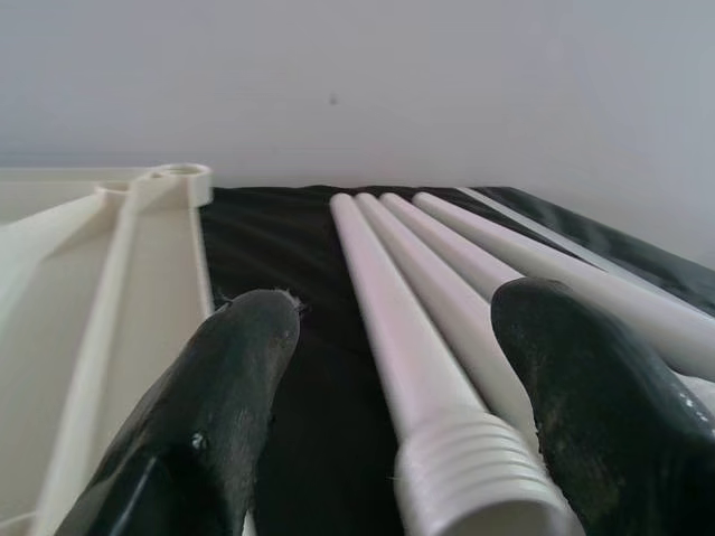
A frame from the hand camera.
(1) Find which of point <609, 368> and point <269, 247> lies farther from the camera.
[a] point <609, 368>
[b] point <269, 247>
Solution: [b]
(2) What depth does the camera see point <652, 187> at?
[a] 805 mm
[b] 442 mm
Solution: [a]
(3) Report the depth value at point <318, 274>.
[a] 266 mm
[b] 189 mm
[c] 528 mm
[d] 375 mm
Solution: [d]
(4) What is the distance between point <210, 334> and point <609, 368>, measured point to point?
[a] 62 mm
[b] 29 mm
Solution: [a]
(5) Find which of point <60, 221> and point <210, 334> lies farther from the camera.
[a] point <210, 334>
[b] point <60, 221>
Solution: [b]
